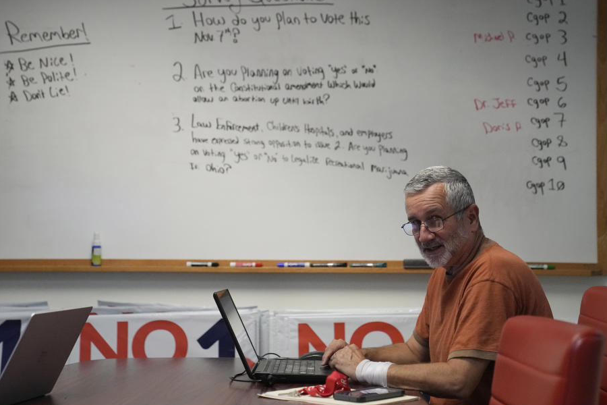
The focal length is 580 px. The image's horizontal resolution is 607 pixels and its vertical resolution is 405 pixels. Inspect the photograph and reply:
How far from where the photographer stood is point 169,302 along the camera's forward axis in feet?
10.6

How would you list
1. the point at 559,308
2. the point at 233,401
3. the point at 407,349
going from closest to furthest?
1. the point at 233,401
2. the point at 407,349
3. the point at 559,308

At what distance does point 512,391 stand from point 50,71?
9.84ft

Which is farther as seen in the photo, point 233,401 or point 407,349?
point 407,349

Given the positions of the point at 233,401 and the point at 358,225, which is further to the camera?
the point at 358,225

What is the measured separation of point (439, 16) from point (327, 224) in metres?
1.30

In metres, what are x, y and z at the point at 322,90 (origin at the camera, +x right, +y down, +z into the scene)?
(0.10, -0.62, 3.23)

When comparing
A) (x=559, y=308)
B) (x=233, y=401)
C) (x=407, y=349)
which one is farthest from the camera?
(x=559, y=308)

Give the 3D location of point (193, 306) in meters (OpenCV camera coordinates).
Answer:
(-0.59, 0.56, 3.12)

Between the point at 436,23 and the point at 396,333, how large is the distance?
1.69 meters

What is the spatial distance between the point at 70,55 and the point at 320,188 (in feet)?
5.27

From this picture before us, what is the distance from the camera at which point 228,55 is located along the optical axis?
326cm

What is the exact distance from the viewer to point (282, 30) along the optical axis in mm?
3245

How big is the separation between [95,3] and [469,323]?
109 inches

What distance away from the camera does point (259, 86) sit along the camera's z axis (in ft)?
10.7

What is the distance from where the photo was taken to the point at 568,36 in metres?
3.18

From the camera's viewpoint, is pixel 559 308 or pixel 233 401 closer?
pixel 233 401

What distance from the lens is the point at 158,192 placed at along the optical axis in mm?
3230

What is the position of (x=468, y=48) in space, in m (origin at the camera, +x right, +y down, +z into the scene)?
(0.91, -0.84, 3.20)

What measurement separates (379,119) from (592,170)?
1.17m

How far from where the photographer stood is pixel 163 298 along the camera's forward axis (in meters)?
3.23

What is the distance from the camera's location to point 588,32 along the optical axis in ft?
10.4

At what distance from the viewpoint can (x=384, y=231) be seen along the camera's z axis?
3.18 metres
